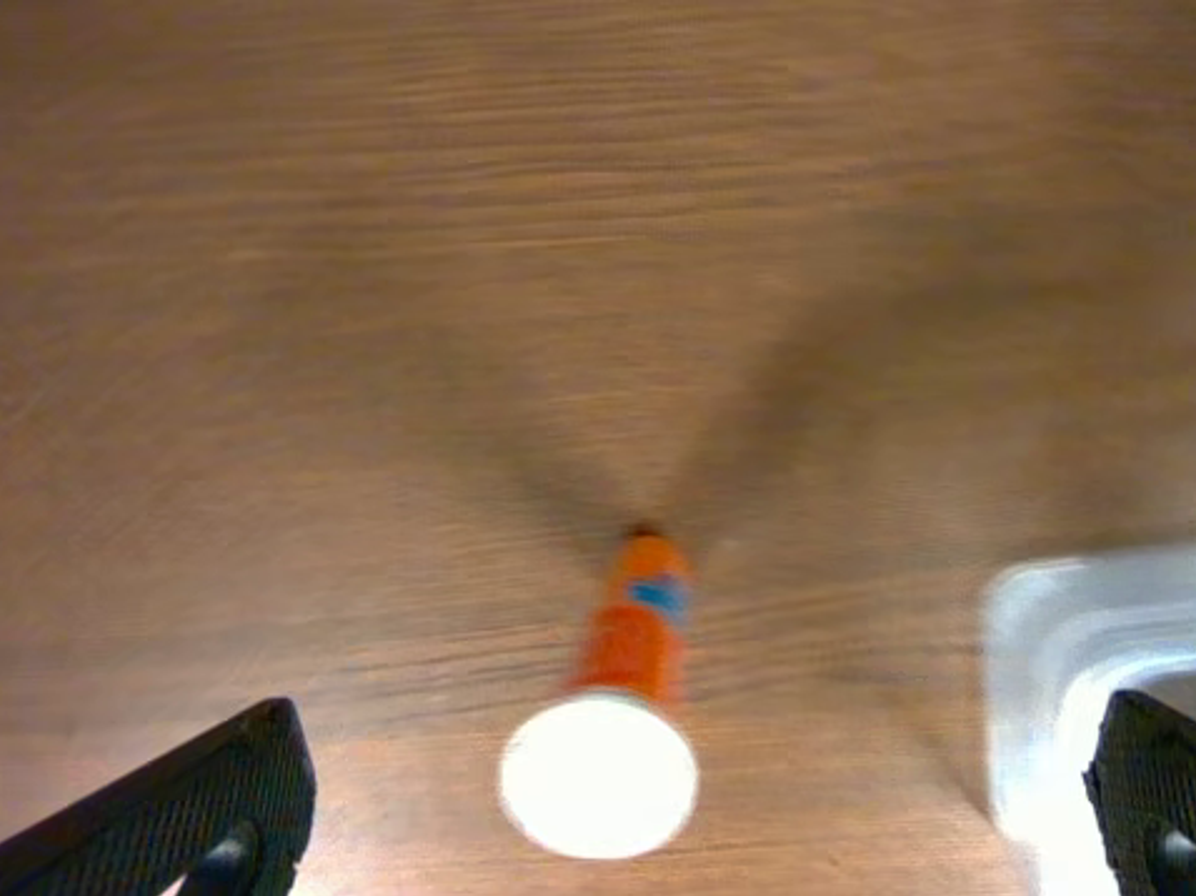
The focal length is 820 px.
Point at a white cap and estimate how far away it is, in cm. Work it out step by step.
Pixel: (599, 764)
Endpoints: (501, 774), (696, 774)
Apparent size = 696 − 501 = 195 px
Real size ≈ 4.0 cm
Depth = focal length × real size ÷ apparent size = 820 × 4.0 ÷ 195 = 16.8 cm
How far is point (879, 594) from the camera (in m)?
0.298
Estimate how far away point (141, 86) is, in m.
0.276
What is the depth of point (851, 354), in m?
0.287
